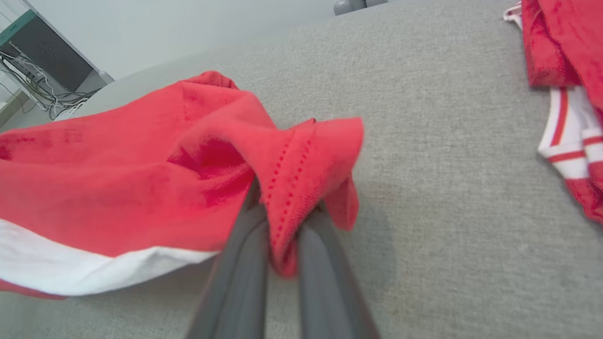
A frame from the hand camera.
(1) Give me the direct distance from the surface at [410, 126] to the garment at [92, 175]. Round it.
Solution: 19 centimetres
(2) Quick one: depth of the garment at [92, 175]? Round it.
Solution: 17 centimetres
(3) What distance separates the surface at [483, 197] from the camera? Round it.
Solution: 16 centimetres
